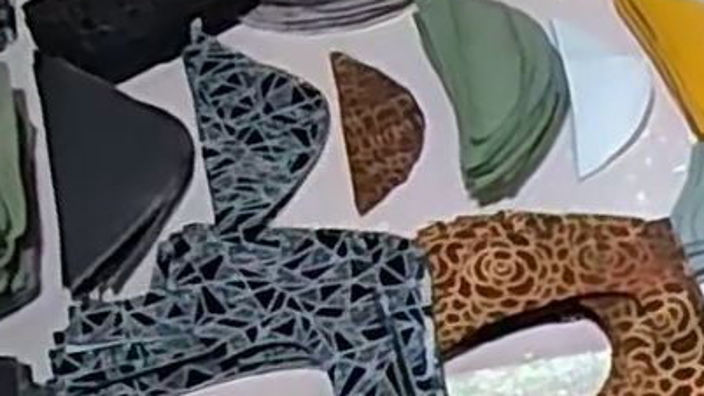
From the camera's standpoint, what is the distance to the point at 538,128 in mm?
612

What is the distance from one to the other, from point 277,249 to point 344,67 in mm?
141

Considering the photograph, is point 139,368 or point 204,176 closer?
point 139,368

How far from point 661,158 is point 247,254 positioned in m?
0.229

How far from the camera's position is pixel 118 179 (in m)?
0.637

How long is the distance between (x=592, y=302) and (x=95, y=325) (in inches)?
9.61

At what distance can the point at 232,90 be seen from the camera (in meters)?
0.683

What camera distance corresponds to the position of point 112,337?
0.592 meters

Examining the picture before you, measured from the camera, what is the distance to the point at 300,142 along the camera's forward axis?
665 millimetres

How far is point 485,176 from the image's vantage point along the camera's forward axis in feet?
2.010

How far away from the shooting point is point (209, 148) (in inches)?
26.17

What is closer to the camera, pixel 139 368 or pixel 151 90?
pixel 139 368

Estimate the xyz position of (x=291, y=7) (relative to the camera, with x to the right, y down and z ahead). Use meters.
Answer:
(-0.036, -0.112, 0.708)

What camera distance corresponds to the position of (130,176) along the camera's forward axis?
639mm

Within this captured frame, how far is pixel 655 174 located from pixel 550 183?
5.8cm

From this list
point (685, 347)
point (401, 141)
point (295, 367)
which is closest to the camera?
point (685, 347)

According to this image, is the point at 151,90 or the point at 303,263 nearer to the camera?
the point at 303,263

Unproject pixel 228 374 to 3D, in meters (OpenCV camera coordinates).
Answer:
(-0.061, 0.087, 0.594)

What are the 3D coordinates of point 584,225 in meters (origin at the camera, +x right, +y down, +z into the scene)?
(0.114, 0.013, 0.586)

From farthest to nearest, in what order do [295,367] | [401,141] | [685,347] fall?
[401,141] → [295,367] → [685,347]

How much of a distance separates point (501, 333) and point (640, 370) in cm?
7.8

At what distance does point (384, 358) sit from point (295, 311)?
0.055 meters

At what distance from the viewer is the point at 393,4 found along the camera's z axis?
704 mm
